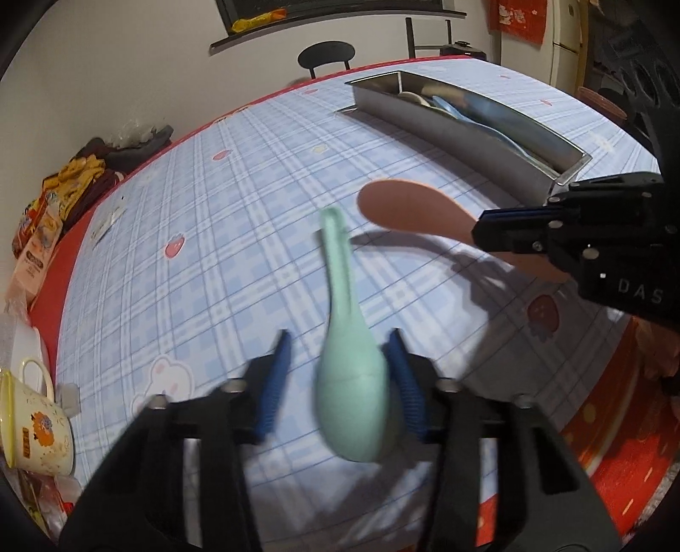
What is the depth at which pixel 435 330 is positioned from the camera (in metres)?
0.128

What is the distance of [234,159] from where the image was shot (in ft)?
0.922

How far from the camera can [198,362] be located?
140mm

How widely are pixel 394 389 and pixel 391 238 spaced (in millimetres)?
95

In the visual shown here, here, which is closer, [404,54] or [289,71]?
[289,71]

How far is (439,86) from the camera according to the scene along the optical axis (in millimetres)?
250

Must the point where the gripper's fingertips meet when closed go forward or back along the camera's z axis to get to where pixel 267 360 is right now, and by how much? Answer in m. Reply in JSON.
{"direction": "back", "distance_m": 0.038}

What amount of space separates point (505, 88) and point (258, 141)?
460 millimetres

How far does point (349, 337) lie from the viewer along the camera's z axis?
12.5 cm

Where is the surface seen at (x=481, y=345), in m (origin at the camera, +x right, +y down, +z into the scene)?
(0.073, 0.038, 0.118)

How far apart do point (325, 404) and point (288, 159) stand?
0.768 feet

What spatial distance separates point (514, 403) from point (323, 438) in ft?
0.282

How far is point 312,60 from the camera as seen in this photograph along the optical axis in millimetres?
834

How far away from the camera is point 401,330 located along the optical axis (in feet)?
0.433

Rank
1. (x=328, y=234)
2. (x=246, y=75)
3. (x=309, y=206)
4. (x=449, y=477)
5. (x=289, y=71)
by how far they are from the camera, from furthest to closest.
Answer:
1. (x=289, y=71)
2. (x=246, y=75)
3. (x=309, y=206)
4. (x=328, y=234)
5. (x=449, y=477)

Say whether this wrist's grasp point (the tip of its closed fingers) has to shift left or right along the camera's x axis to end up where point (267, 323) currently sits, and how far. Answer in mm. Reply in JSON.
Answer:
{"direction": "left", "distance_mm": 42}

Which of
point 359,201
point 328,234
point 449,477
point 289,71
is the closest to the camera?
point 449,477

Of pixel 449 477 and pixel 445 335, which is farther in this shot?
pixel 445 335

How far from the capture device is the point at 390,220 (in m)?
0.154

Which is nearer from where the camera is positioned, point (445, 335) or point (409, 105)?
point (445, 335)

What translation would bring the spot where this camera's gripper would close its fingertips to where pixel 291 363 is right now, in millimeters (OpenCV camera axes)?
(-26, 14, 1)

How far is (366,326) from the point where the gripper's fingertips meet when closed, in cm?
1.6

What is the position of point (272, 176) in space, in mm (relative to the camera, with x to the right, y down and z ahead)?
(-66, -94, 237)

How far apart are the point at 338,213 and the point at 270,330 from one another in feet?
0.312

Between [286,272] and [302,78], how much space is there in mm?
1275

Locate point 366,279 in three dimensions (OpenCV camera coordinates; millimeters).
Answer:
(16, 4, 153)

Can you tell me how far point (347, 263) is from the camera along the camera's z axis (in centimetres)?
16.0
